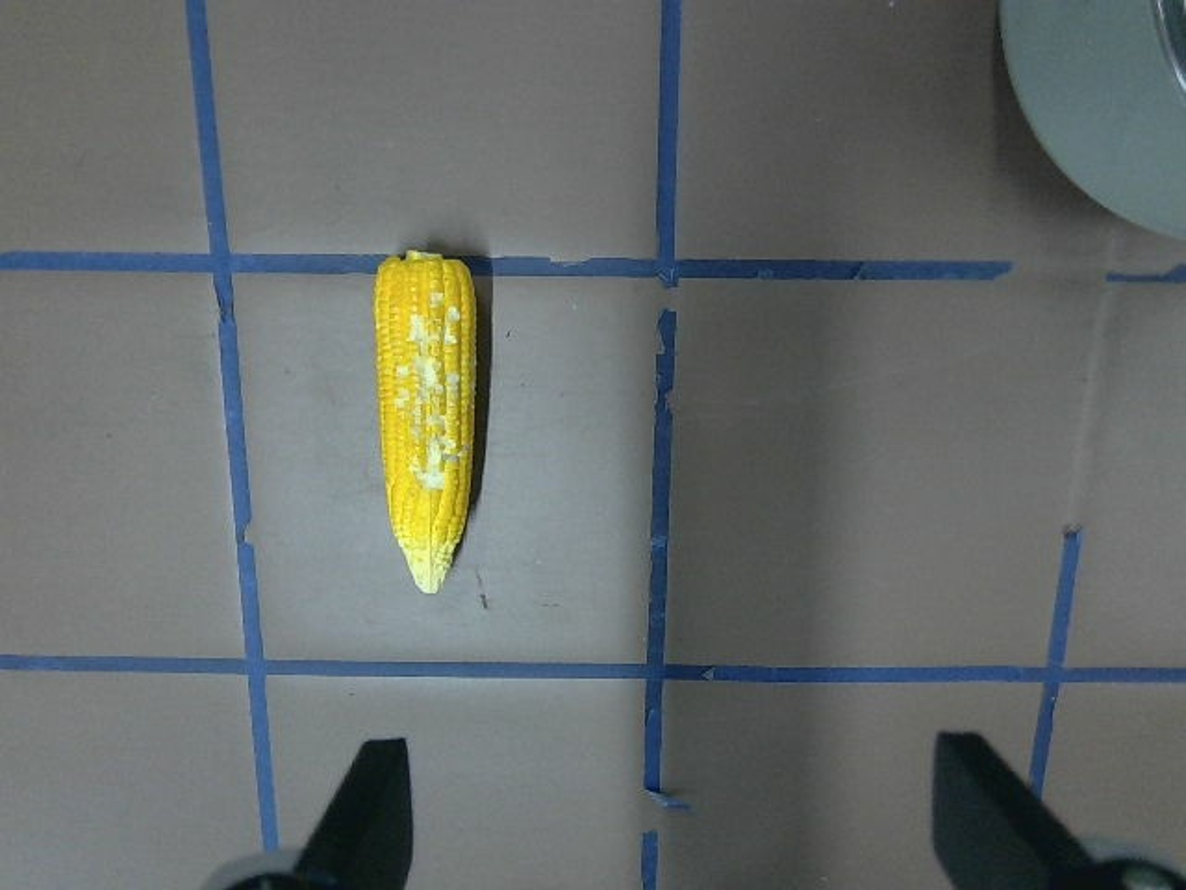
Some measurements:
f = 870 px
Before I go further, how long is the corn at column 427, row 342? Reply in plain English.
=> Roughly 18.5cm.
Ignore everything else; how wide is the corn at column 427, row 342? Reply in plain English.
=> About 4.7cm, judging by the image.
